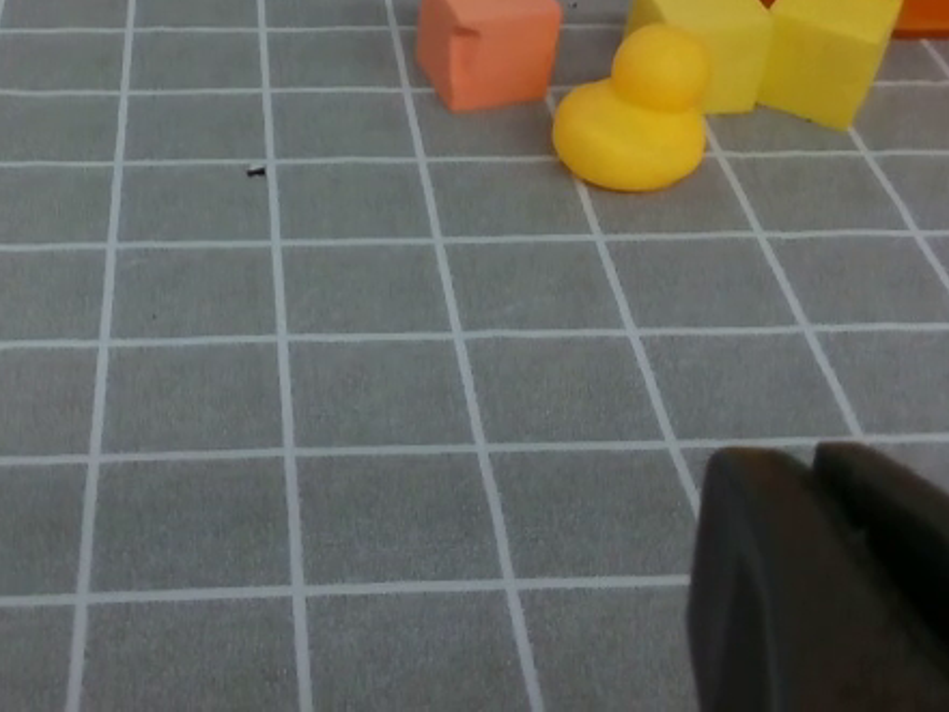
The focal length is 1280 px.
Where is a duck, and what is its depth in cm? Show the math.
Position in the image: (629, 132)
Endpoints: (625, 191), (635, 32)
Size in pixels = sqrt((635 - 625)^2 + (191 - 32)^2) = 159 px
Actual size: about 5.0 cm
Depth = focal length * actual size / size in pixels = 1280 * 5.0 / 159 = 40.3 cm
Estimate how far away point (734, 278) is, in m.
0.38
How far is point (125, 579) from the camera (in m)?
0.30
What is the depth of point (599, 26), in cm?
48.5
